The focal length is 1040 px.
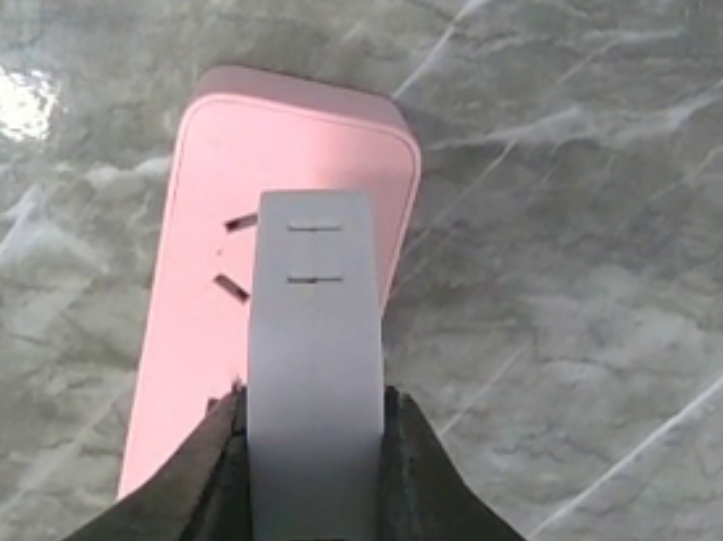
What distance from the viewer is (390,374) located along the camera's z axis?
23.6cm

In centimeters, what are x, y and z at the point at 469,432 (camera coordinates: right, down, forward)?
(2.5, 3.8, 24.5)

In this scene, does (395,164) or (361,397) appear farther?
(395,164)

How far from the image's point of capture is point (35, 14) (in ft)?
0.647

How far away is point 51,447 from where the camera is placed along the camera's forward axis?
23.8 cm

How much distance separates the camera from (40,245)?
21.7 cm

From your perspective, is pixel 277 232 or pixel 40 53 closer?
pixel 277 232

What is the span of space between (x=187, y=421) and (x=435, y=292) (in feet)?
0.201

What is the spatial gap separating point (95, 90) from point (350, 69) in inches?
1.99

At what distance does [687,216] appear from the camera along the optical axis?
0.740 feet

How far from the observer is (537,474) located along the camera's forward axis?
0.252 meters

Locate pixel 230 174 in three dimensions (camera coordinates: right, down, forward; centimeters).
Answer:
(-2.3, -1.7, 18.4)

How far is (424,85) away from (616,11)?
40 millimetres

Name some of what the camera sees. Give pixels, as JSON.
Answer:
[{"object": "white adapter", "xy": [311, 455]}]

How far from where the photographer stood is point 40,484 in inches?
9.55

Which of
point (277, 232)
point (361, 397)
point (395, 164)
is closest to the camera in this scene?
point (361, 397)

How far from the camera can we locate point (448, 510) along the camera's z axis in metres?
0.099

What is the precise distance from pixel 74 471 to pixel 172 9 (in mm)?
111
